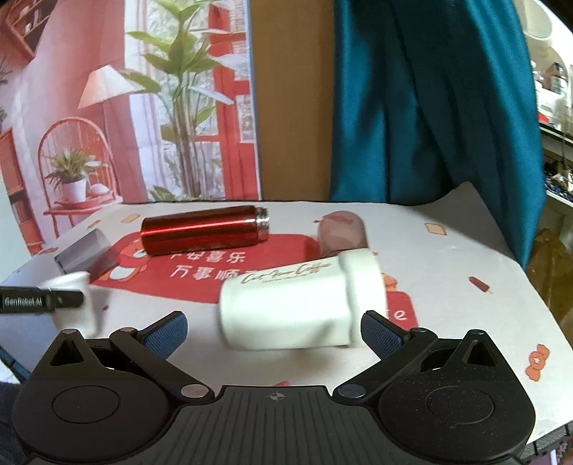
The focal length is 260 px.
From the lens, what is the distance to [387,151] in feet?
1.556

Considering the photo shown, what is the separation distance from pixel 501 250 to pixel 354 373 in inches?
14.60

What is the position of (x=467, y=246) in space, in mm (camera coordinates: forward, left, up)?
(370, -332, 5)

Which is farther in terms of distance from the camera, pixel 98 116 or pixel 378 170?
pixel 98 116

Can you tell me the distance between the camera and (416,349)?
0.074m

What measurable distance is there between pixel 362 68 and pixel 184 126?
1.780 feet

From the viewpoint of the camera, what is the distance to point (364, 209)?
514 millimetres

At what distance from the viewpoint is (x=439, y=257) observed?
354mm

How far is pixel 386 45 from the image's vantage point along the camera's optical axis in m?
0.332

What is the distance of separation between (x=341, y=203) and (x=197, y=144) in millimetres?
476

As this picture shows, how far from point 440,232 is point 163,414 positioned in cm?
49.8

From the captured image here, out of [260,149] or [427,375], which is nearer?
[427,375]

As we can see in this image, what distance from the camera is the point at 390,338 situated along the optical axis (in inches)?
3.87

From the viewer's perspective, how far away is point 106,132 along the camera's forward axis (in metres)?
0.707

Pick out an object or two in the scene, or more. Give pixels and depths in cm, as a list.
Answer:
- white lidded tumbler (297, 308): 20.7 cm
- brownish cup (342, 236): 32.4 cm
- teal curtain (429, 100): 34.1 cm
- red mat (201, 283): 34.7 cm
- grey box (84, 256): 33.7 cm
- red metal flask (204, 234): 39.4 cm

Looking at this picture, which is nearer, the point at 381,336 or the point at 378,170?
the point at 381,336

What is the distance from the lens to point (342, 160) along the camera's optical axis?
1.690 feet

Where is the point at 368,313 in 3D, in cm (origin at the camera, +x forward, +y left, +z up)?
(12.7, -4.8, -3.2)
